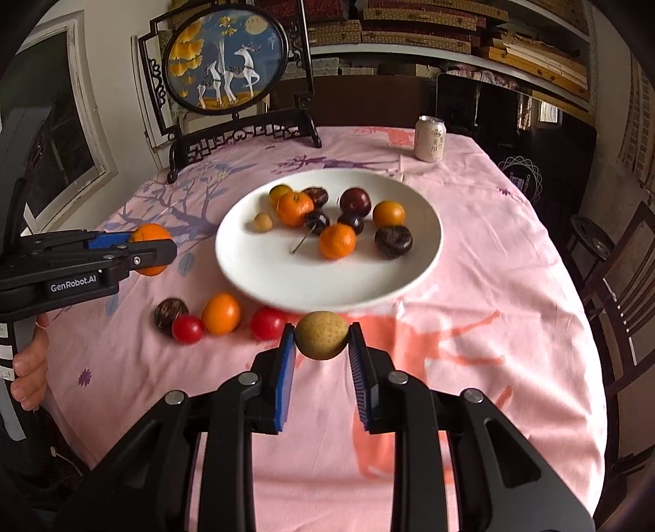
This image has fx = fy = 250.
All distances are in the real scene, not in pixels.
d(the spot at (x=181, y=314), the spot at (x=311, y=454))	17.4cm
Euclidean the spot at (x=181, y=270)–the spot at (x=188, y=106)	44.7cm
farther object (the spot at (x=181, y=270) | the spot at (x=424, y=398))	The spot at (x=181, y=270)
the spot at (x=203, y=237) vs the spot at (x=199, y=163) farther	The spot at (x=199, y=163)
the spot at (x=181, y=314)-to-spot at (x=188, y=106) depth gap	23.1cm
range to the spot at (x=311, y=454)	14.1cm
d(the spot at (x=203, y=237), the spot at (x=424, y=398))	33.9cm
